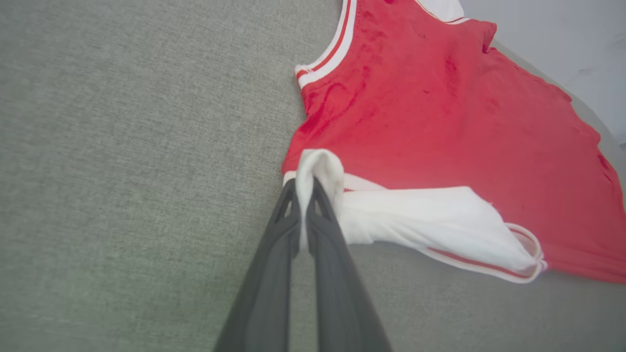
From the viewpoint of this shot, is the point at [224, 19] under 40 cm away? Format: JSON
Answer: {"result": true}
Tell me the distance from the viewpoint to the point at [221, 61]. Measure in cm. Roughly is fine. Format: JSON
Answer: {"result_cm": 16}
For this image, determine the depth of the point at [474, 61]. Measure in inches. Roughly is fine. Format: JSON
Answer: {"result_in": 10}
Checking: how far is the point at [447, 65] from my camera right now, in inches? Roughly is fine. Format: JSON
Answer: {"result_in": 10}
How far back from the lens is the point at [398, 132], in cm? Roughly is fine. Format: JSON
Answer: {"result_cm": 19}
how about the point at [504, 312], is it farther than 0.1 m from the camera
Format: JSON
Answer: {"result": true}
